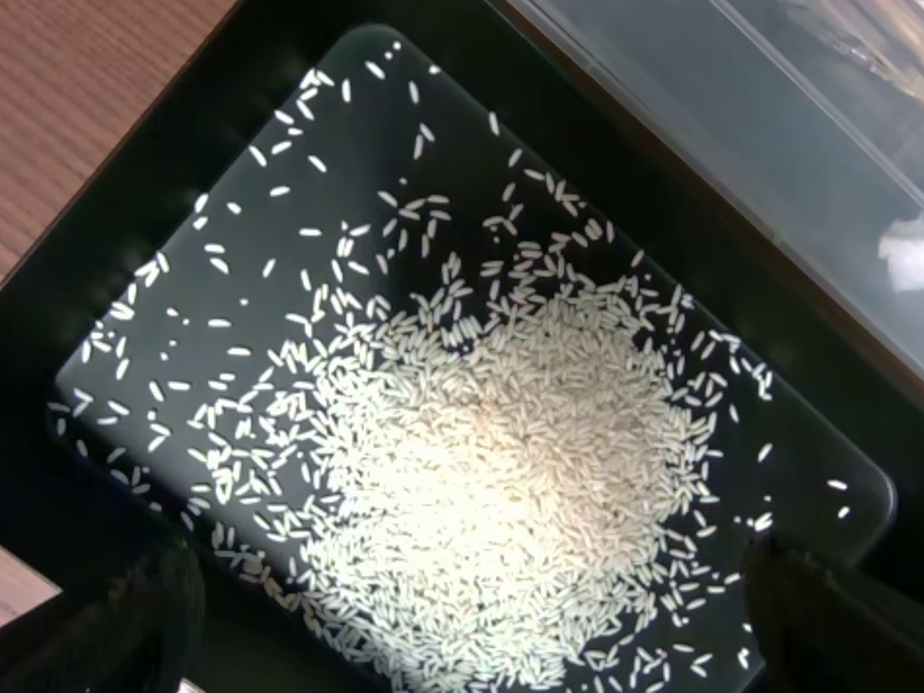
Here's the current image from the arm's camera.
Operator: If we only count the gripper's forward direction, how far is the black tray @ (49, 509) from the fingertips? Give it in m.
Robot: 0.077m.
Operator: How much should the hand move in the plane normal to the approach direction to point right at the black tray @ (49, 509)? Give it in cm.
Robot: Left 12.6cm / down 5.6cm.
